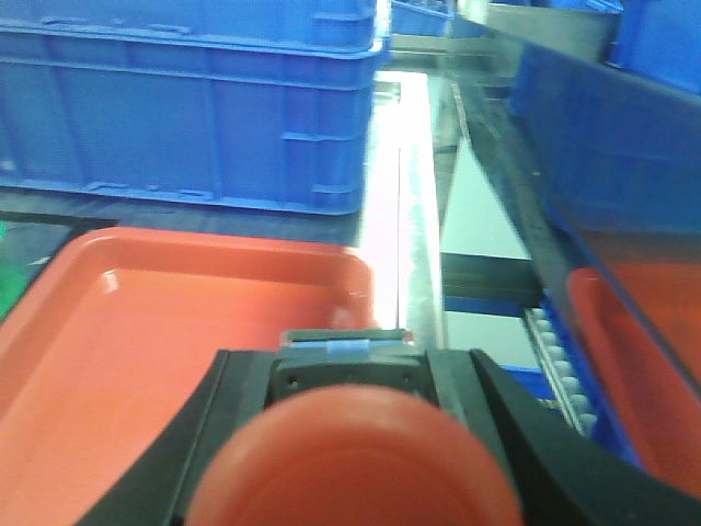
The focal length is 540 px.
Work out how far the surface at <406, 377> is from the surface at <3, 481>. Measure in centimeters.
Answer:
approximately 31.5 cm
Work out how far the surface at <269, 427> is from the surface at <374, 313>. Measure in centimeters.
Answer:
approximately 32.3 cm
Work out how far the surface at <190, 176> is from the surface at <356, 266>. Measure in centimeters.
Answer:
approximately 20.3 cm
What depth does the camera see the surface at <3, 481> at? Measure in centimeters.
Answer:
approximately 31.6 cm
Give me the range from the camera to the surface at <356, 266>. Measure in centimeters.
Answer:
approximately 44.6 cm
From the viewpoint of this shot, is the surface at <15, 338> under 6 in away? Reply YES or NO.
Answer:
NO
